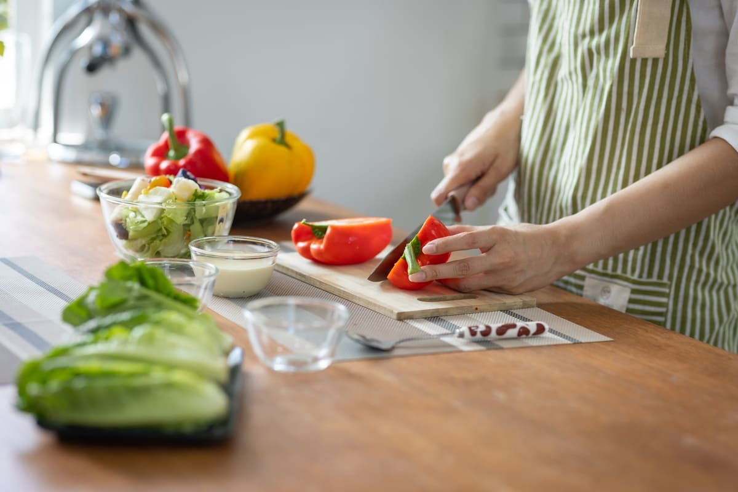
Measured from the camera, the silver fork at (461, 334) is 4.1 feet away.
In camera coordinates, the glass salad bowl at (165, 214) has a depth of 4.6 feet.
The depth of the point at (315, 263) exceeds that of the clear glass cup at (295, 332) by 1.3 feet.
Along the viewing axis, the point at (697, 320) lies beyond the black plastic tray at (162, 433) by 2.1 feet.
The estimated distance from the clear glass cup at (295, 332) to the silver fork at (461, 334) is 0.7 feet.
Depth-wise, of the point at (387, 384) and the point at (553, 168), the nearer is the point at (387, 384).
